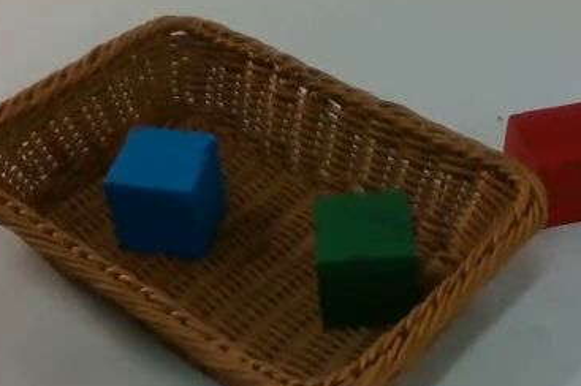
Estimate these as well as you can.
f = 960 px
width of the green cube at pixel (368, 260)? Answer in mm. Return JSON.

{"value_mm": 48}

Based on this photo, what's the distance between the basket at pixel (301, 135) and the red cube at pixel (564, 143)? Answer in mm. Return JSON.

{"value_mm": 154}

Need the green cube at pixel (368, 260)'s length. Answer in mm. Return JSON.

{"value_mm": 69}

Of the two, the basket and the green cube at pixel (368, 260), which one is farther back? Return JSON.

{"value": "basket"}

